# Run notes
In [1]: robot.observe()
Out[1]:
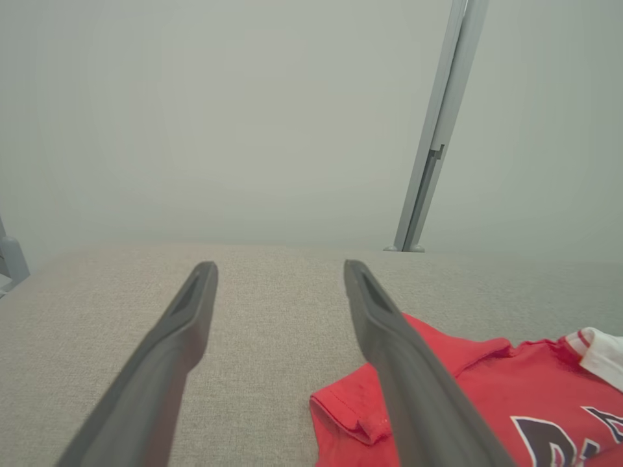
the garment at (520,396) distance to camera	23.0 centimetres
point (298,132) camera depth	69.9 centimetres
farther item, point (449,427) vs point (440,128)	point (440,128)
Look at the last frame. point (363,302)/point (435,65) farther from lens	point (435,65)
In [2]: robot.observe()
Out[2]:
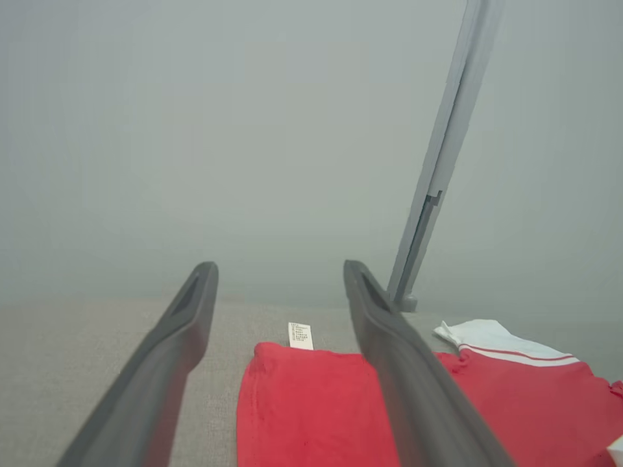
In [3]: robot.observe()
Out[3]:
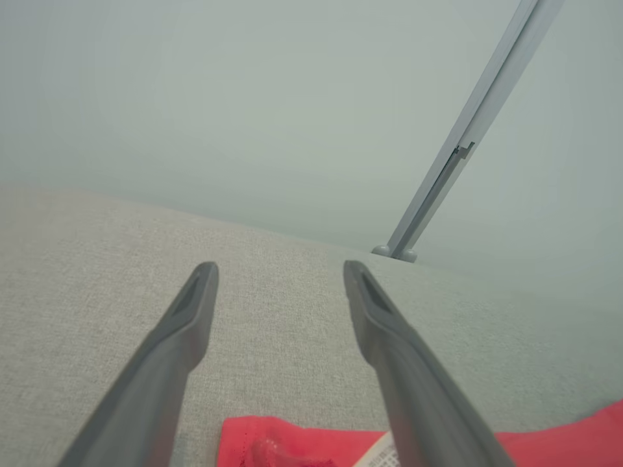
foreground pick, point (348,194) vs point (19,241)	point (19,241)
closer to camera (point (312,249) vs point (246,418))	point (246,418)
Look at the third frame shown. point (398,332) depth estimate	7.6 centimetres
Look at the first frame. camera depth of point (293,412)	24.1 centimetres
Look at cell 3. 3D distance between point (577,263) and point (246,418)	101.1 centimetres
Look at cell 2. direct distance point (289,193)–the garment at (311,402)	43.7 centimetres
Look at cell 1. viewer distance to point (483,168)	79.9 centimetres
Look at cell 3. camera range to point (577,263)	86.0 centimetres
